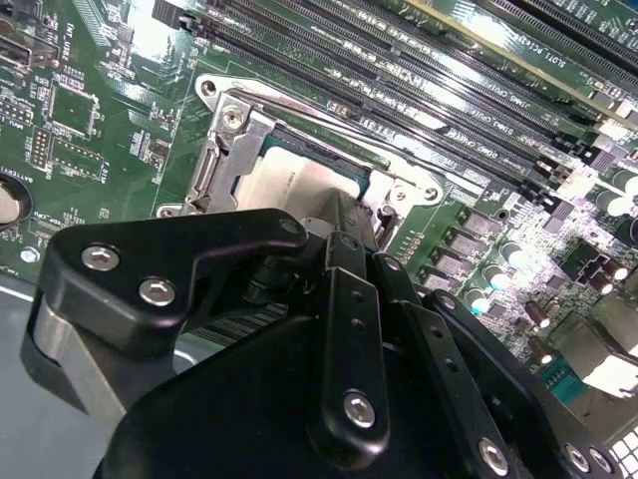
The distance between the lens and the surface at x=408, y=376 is 9 cm.
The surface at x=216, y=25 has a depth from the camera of 13 cm.
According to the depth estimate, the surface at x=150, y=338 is 7 cm from the camera.
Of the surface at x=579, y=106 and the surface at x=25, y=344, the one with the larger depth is the surface at x=579, y=106.
